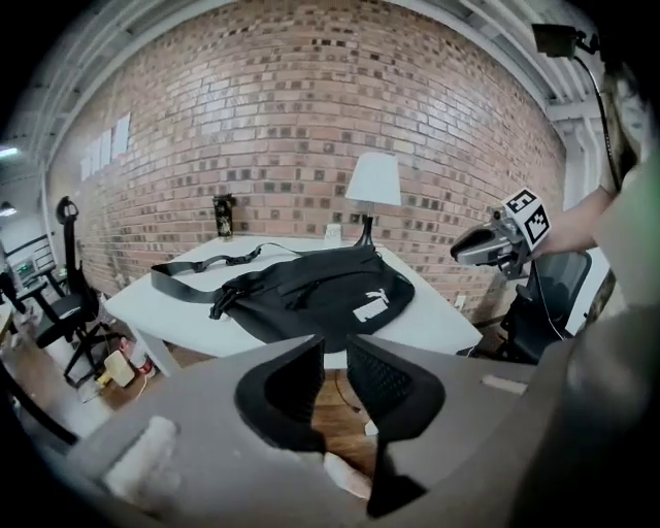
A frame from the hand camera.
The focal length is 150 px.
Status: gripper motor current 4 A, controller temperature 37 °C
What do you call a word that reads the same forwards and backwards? A word that reads the same in both directions is called a palindrome.
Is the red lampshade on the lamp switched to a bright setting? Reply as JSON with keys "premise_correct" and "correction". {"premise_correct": false, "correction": "The lampshade is white, not red."}
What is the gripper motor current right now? The gripper motor current is 4 A.
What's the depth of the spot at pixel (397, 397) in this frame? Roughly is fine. roughly 5 centimetres
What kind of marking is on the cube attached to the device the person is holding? Black-and-white square marker pattern
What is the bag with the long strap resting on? A white table
